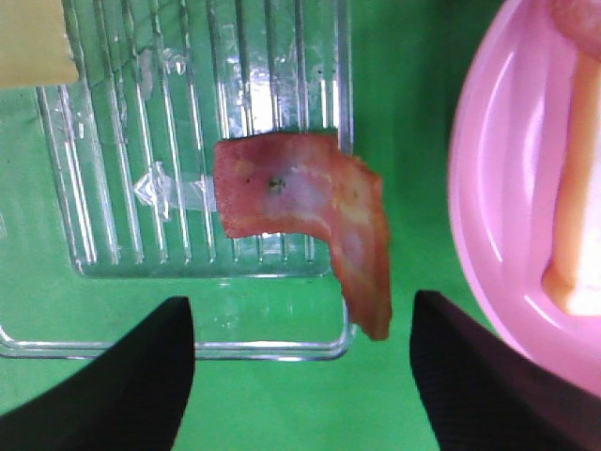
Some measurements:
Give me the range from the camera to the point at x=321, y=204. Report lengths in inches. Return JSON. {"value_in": 7.4}
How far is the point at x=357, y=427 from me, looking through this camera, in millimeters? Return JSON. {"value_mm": 227}
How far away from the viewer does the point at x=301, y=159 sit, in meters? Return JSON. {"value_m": 0.182}
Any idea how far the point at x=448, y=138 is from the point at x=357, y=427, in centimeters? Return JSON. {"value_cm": 14.4}
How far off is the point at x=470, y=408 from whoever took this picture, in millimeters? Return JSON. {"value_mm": 87}
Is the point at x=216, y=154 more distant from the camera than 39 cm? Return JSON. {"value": false}
